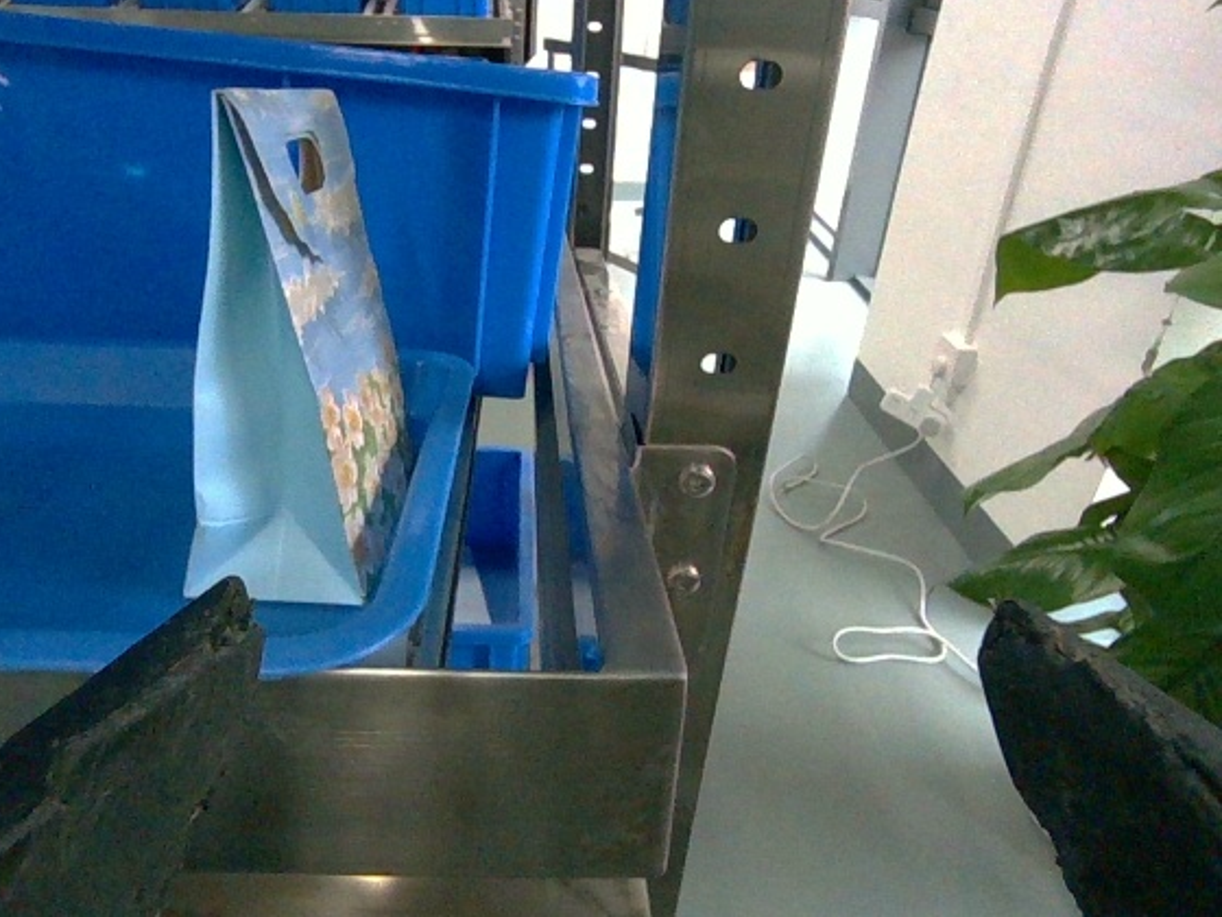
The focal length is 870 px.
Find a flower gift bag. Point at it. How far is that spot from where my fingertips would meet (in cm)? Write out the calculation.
Where the fingertips would meet: at (619, 610), depth ≈ 10.1 cm
Flower gift bag: at (302, 457), depth ≈ 26.7 cm
Ahead = object depth − fingertip depth = 26.7 − 10.1 = 16.6 cm
Right of the fingertips ≈ -8.2 cm
Down from the fingertips ≈ -0.9 cm
Distance = √(ahead² + right² + down²) = √(16.6² + (-8.2)² + (-0.9)²) = 18.5 cm
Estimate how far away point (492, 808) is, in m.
0.23
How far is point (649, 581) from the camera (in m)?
0.26
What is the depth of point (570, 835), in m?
0.23
